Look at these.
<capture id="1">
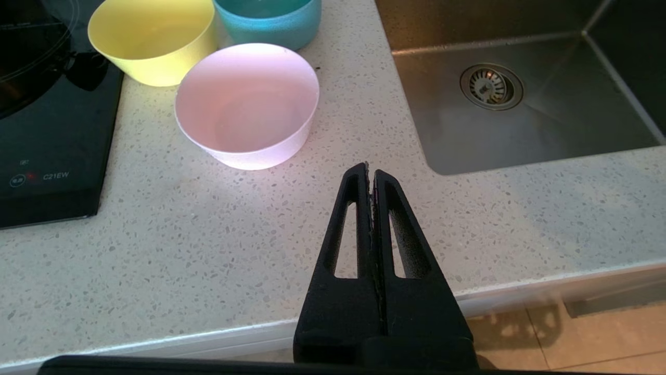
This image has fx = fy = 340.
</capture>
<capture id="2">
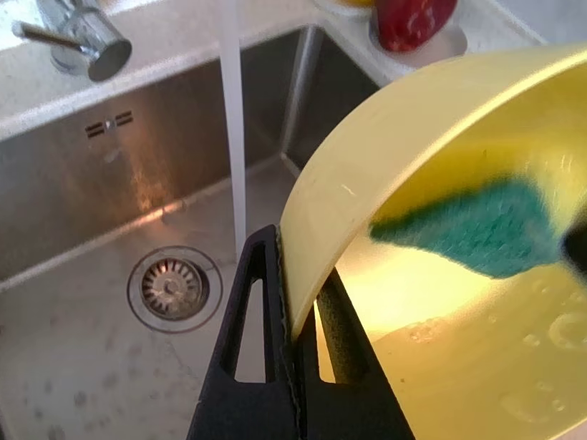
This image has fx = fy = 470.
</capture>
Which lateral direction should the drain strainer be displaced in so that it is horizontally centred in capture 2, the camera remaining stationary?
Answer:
right
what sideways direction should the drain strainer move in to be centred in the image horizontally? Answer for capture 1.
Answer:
left
